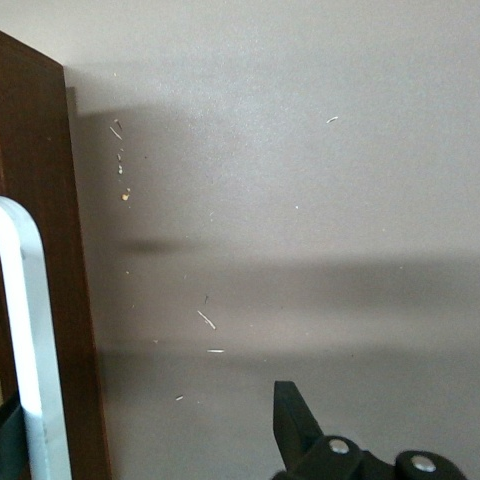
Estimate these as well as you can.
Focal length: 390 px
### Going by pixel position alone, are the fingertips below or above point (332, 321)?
Below

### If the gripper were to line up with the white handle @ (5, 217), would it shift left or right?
Left

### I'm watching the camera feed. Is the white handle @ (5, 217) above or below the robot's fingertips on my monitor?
Above

